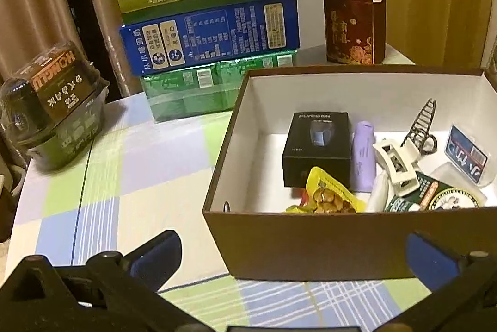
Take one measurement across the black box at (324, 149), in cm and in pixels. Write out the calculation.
Actual size ≈ 7.8 cm
Opposite edges: (284, 149), (350, 149)
Size in the image = 350 - 284 = 66 px
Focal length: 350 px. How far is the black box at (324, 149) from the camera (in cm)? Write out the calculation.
Distance = focal length · actual size / size in the image = 350 · 7.8 / 66 = 41.4 cm
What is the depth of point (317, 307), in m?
0.330
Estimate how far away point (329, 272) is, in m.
0.335
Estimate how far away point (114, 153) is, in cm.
52.7
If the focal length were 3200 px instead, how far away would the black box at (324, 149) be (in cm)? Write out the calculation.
Distance = focal length · actual size / size in the image = 3200 · 7.8 / 66 = 378.2 cm
